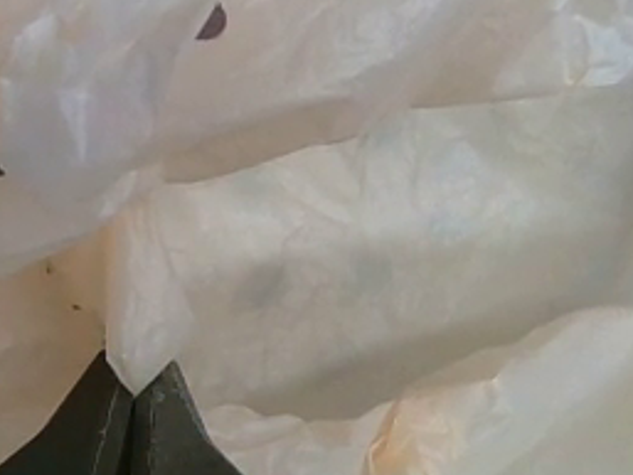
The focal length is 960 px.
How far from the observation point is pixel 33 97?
8.9 centimetres

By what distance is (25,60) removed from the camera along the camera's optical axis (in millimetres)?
87

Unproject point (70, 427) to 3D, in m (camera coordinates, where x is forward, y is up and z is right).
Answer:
(0.107, -0.021, -0.028)

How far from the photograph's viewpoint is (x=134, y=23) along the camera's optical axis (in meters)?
0.090

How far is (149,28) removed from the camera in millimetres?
90

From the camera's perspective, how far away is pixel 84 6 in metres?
0.087

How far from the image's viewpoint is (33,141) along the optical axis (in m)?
0.091

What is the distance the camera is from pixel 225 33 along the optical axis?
0.310 ft

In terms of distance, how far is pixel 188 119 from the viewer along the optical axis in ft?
0.311

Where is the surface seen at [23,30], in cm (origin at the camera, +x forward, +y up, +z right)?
(8.6, 1.9, -2.7)
